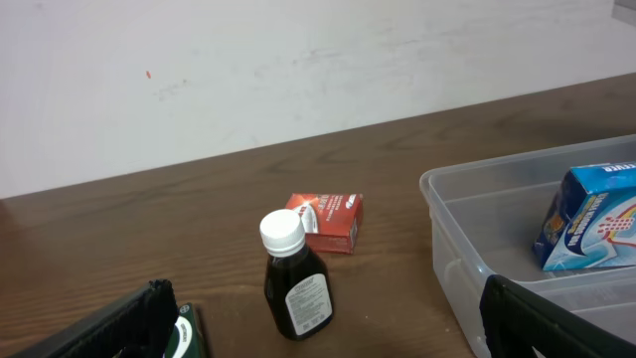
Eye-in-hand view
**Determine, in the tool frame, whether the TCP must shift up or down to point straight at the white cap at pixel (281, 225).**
Move down.

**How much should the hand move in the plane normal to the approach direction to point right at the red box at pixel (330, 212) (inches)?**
The alignment correction needed for the red box at pixel (330, 212) in the end effector's frame is 0.4 inches to the right and 4.5 inches down.

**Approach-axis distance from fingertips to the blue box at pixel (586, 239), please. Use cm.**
13.1 centimeters from the fingertips.

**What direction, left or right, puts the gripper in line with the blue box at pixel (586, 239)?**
For the blue box at pixel (586, 239), it's right.

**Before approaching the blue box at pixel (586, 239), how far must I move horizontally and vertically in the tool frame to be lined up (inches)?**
It's 8.1 inches to the right and 3.1 inches down in the gripper's frame.

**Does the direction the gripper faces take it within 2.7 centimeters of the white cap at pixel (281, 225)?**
No.

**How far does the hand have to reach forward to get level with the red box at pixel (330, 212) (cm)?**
About 22.8 centimeters along the axis.

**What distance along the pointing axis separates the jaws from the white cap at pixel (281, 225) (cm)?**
Approx. 11.4 centimeters.

